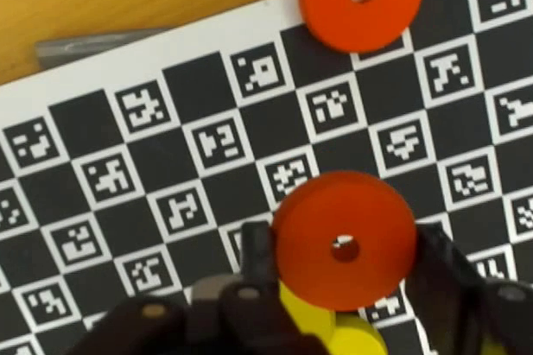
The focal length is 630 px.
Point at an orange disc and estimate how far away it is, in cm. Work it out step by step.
Location: (342, 224)
Edges: (338, 171), (352, 309)
Apparent size = sqrt((352 - 338)^2 + (309 - 171)^2) = 139 px
Physical size ≈ 3.6 cm
Depth = focal length * physical size / apparent size = 630 * 3.6 / 139 = 16.3 cm
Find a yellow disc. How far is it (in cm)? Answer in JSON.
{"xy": [358, 347], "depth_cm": 23.4}
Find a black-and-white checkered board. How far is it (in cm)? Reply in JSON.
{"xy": [54, 198], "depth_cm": 22.1}
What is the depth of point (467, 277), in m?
0.136
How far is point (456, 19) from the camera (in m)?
0.203
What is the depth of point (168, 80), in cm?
20.8
